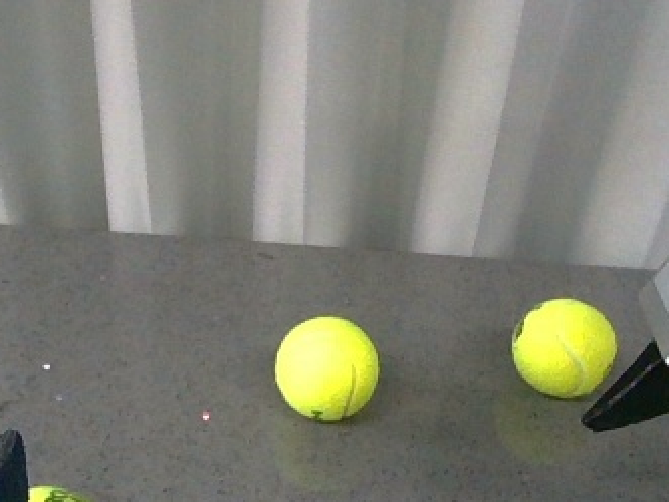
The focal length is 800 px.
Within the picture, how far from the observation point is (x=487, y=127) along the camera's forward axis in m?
0.692

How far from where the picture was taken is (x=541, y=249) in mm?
776

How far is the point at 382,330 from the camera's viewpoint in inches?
25.01

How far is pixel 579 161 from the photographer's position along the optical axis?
0.735 meters

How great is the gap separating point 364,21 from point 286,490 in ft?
1.256

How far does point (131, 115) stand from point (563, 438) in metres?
0.428

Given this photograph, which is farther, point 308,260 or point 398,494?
point 308,260

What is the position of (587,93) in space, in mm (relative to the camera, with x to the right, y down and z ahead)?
(212, -132, 701)

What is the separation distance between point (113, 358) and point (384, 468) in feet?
0.699

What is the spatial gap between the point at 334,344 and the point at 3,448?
423mm

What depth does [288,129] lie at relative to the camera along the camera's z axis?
0.695 m

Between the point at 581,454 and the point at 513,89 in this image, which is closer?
the point at 581,454

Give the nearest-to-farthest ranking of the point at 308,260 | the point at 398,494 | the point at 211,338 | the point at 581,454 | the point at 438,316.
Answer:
the point at 398,494, the point at 581,454, the point at 211,338, the point at 438,316, the point at 308,260

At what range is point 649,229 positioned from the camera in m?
0.738

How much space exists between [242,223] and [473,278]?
21.8cm

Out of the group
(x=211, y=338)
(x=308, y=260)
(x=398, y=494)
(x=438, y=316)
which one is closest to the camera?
(x=398, y=494)

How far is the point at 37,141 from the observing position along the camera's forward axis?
72.5cm

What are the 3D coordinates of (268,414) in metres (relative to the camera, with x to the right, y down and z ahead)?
(-0.045, 0.110, 0.531)

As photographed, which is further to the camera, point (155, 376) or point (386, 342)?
point (386, 342)

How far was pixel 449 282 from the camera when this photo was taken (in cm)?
71.5

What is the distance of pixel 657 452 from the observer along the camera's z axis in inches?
21.02

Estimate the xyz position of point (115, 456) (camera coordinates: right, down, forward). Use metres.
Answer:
(-0.135, 0.127, 0.480)

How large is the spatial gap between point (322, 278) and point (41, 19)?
32.3cm
